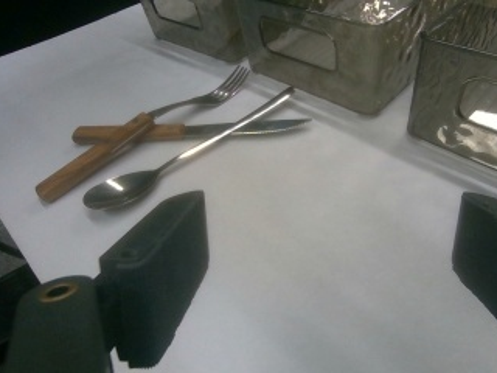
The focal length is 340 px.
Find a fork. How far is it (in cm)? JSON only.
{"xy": [104, 151], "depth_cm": 26.0}
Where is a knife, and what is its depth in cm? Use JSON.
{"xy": [87, 134], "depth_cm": 28.3}
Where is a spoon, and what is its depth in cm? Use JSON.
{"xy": [125, 188], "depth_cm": 23.7}
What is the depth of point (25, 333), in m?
0.051
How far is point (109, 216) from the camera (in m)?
0.233
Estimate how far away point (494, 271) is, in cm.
8.4
